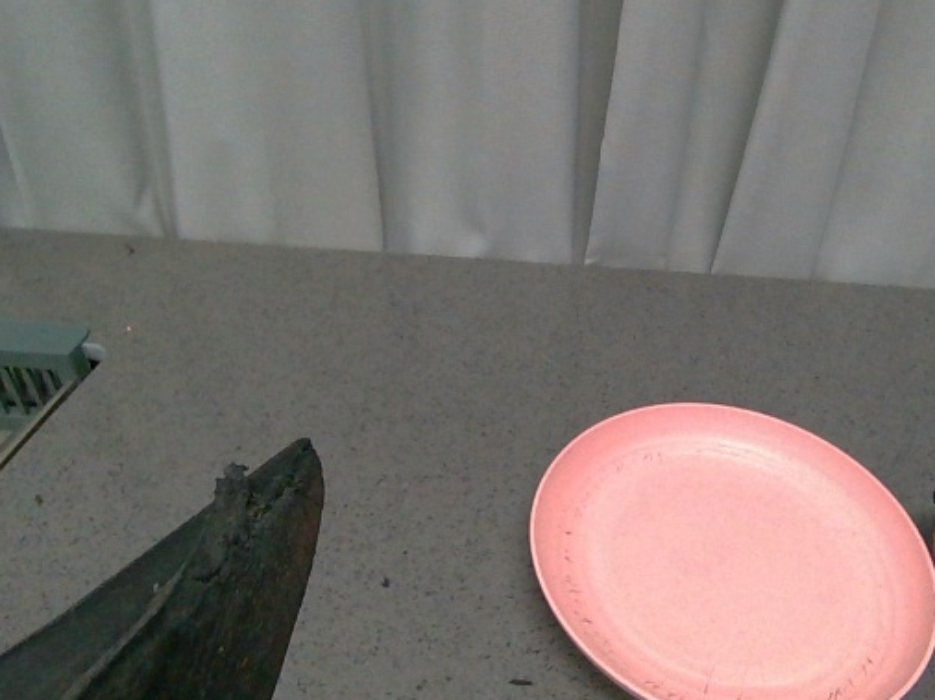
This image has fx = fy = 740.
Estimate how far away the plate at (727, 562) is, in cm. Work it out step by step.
Actual size ≈ 22.1 cm
Edge pixels: (546, 477), (924, 666)
Size in pixels = √((924 - 546)² + (666 - 477)²) = 423 px
Distance from the camera = focal length · actual size / size in pixels = 740 · 22.1 / 423 = 38.7 cm
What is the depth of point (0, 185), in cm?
71.7
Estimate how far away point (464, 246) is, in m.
0.734
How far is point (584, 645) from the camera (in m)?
0.355
